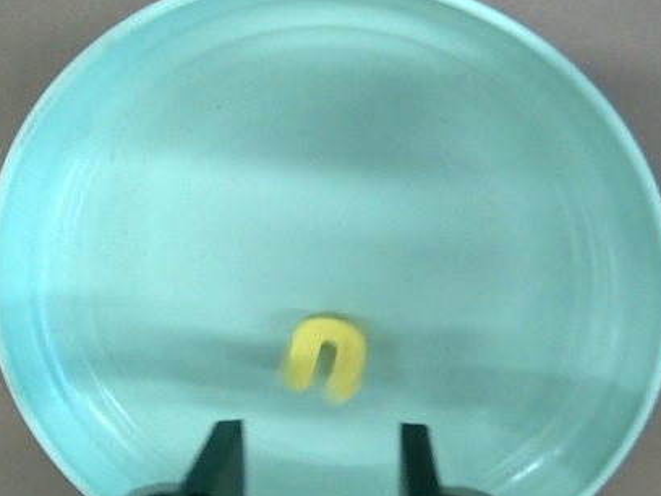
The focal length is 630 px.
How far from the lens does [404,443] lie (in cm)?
14.4

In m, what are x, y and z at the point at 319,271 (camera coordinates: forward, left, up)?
(0.200, 0.003, -0.007)

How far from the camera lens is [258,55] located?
176 millimetres

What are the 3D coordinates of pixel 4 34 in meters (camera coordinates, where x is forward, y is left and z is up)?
(0.186, 0.095, 0.062)

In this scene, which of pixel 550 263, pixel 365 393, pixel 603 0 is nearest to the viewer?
pixel 603 0

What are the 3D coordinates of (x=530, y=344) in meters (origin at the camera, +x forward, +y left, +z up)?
(0.201, -0.065, -0.031)

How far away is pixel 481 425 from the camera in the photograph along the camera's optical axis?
0.696 ft

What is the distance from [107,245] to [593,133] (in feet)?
0.482

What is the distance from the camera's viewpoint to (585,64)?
17.4 cm

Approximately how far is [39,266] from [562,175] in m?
0.156

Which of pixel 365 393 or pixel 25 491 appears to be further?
pixel 25 491

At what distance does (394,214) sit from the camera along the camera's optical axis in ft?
0.629

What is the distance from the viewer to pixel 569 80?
154 mm

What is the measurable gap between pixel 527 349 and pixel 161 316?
0.120 meters

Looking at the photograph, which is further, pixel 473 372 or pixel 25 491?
pixel 25 491

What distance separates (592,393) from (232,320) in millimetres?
117

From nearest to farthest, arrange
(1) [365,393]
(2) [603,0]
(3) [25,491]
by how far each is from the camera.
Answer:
(2) [603,0], (1) [365,393], (3) [25,491]

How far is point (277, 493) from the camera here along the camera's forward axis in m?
0.226

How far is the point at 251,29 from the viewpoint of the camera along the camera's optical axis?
6.73 inches

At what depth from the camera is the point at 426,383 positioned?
0.210 meters

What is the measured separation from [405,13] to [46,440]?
0.169 m

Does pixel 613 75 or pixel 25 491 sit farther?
pixel 25 491

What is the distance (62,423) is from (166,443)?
0.035 meters
